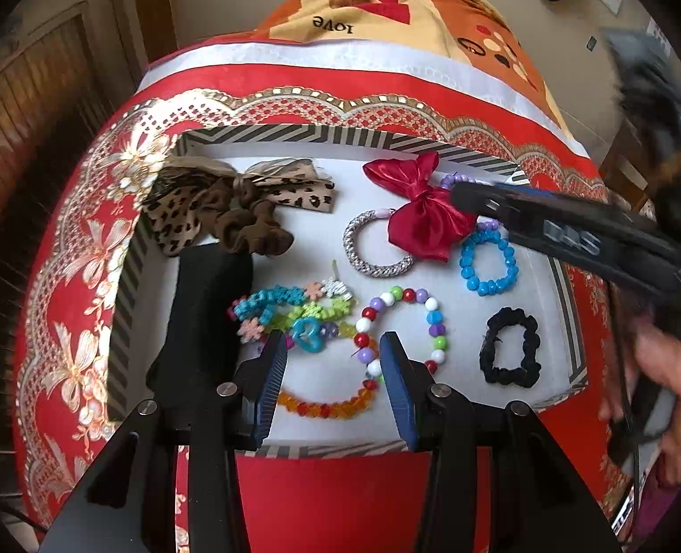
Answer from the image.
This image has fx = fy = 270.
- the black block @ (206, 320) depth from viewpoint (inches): 5
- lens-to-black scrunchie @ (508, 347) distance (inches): 7
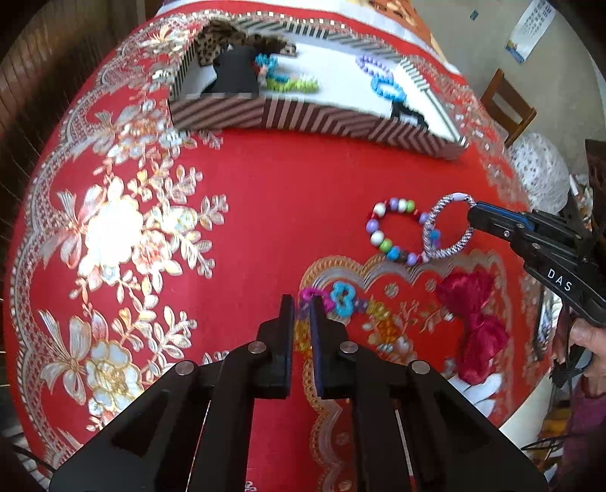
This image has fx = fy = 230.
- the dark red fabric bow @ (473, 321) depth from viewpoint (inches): 6
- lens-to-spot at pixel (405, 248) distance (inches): 7
